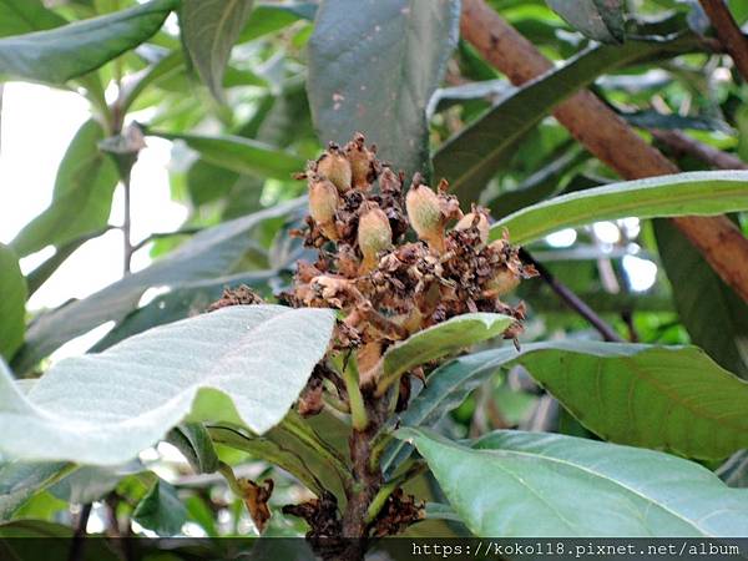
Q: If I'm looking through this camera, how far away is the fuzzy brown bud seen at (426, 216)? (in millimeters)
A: Its depth is about 425 mm.
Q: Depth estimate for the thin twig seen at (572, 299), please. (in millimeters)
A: Estimated at 679 mm.
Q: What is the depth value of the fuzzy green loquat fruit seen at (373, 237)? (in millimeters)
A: Somewhere near 421 mm.
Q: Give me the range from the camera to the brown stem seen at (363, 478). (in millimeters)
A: It's 428 mm away.
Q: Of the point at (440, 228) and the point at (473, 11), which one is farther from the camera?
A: The point at (473, 11) sits farther back.
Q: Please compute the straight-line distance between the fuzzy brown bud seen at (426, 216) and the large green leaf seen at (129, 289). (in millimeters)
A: ~244 mm
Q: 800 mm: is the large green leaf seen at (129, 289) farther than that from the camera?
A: No
